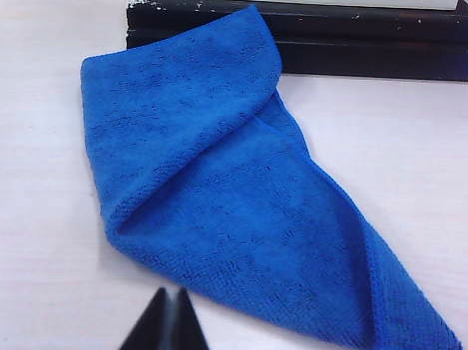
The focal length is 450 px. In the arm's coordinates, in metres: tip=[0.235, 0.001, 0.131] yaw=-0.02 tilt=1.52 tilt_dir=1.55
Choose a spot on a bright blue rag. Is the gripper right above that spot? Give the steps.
Bright blue rag: at (228, 198)
Going straight down, the gripper lands: below the picture
Error right in the picture: about 0.017 m
Error up in the picture: about 0.128 m
Picture right, in the arm's axes = (cos(yaw), sin(yaw)) = (cos(-0.02), sin(-0.02)) = (1.000, -0.020)
Picture up, in the arm's axes = (-sin(yaw), cos(yaw)) = (0.020, 1.000)
Move = error right * picture right + error up * picture up = 0.017 * (1.000, -0.020) + 0.128 * (0.020, 1.000) = (0.020, 0.128) m
New position = tip + move = (0.235, 0.001) + (0.020, 0.128) = (0.255, 0.129) m
Length of the move = sqrt(0.020^2 + 0.128^2) = 0.130 m
Lined up (within 0.02 m)? 0.130 >= 0.02, so no
